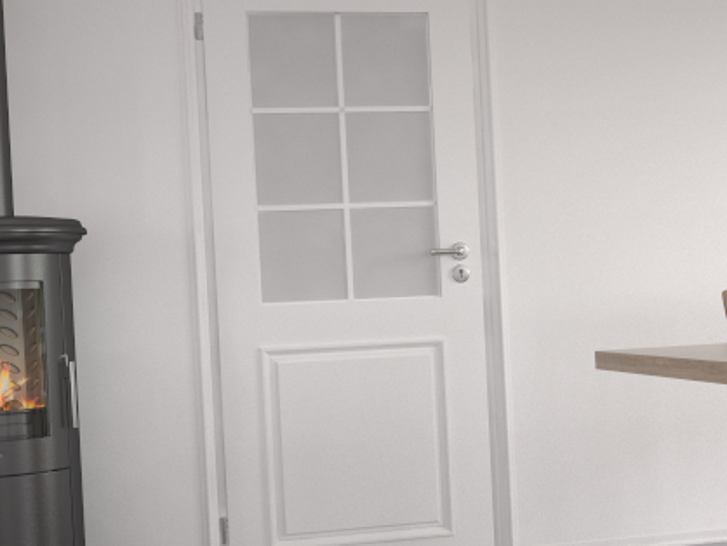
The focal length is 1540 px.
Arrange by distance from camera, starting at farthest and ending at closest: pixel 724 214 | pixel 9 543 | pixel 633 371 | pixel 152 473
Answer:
pixel 724 214 → pixel 152 473 → pixel 9 543 → pixel 633 371

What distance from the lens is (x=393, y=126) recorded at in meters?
5.15

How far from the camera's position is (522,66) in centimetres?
520

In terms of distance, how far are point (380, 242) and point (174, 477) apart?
1006 millimetres

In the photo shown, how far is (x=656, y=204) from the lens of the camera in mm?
5281

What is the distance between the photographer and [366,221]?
5122mm

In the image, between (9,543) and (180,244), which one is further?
(180,244)

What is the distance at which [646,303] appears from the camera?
207 inches

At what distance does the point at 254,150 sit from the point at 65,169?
59cm

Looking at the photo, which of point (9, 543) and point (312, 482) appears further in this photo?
point (312, 482)

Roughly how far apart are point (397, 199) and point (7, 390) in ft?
4.83

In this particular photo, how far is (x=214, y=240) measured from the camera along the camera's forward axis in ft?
16.5

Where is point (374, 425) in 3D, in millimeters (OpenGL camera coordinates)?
(39, -501, -5088)

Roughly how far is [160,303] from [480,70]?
4.30ft

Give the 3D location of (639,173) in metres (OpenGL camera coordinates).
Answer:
(0.95, 0.35, -5.27)

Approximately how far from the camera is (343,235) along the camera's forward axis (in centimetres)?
511

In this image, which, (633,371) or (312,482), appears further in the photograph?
(312,482)

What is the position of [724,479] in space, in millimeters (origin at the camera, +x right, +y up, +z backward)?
(1264, -723, -5304)

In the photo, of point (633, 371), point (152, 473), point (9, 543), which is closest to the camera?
point (633, 371)

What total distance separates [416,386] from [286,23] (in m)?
1.26

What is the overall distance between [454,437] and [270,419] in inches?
24.3

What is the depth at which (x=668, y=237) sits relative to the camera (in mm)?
5285

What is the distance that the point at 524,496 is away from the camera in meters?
5.17
